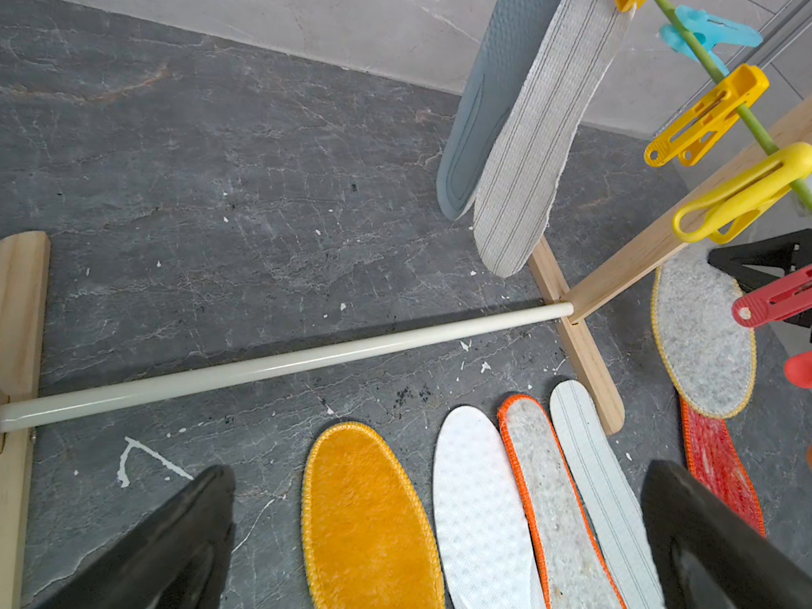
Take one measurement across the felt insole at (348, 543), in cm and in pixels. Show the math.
Actual size ≈ 8.0 cm
Edge pixels: (303, 551), (431, 531)
Size in pixels = sqrt((431 - 303)^2 + (551 - 531)^2) = 130 px
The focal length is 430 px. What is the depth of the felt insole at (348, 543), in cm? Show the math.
Distance from the camera = focal length * actual size / size in pixels = 430 * 8.0 / 130 = 26.5 cm
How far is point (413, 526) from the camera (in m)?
0.278
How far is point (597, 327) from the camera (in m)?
0.456
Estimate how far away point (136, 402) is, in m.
0.243
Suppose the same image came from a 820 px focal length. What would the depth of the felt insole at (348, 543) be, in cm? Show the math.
Distance from the camera = focal length * actual size / size in pixels = 820 * 8.0 / 130 = 50.5 cm
